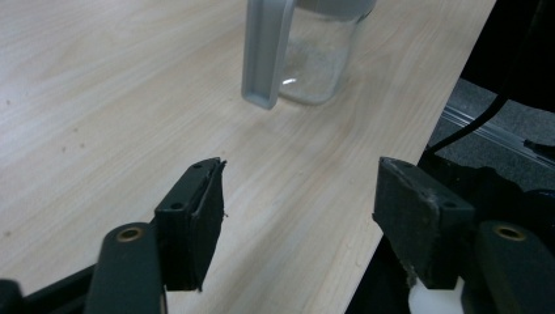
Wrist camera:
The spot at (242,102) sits 7.9 inches from the camera.
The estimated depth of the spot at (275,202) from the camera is 6.3 inches.
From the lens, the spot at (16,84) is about 7.3 inches away.
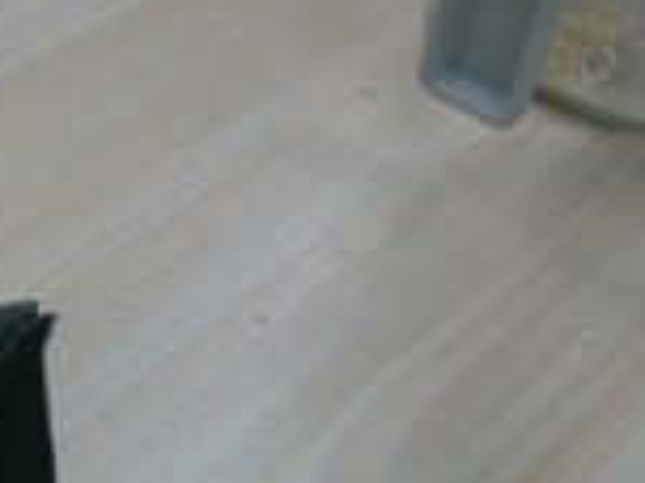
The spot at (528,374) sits 6.6 inches from the camera.
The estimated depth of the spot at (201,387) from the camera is 6.3 inches.
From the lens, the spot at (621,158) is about 8.0 inches away.
